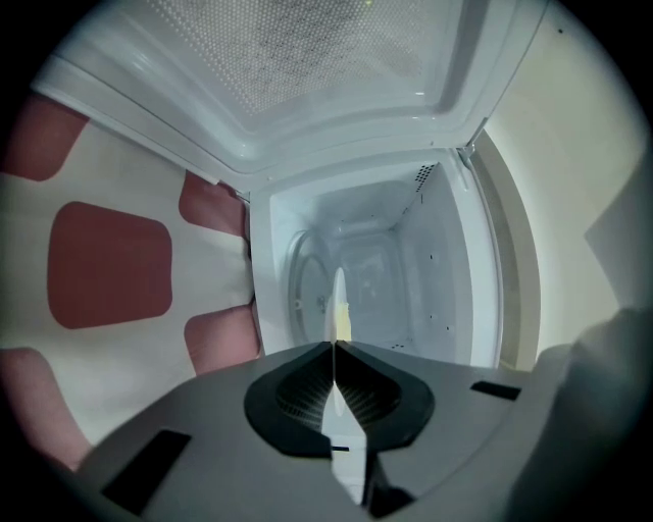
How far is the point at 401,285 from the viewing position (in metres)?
0.352

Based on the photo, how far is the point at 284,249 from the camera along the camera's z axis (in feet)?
0.539

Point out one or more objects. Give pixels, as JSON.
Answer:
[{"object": "plate", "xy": [337, 301]}]

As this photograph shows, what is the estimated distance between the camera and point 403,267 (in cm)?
33.8

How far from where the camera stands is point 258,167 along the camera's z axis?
0.372 feet

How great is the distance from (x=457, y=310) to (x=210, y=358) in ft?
0.765

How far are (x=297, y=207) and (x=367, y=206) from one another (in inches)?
5.29

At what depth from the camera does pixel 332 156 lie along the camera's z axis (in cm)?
11.5

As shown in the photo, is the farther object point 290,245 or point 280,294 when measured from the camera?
point 290,245

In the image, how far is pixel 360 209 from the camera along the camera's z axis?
0.275m

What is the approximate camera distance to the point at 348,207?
0.854 ft

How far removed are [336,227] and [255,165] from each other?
0.789ft

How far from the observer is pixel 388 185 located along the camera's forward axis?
0.169 metres

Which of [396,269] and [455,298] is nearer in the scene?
[455,298]

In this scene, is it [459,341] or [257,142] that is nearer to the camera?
[257,142]

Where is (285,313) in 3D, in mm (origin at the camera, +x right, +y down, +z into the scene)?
(-43, 48, 145)

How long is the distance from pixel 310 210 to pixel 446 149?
7.35 inches

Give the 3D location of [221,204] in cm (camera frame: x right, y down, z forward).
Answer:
(-11.0, -6.3, 13.4)
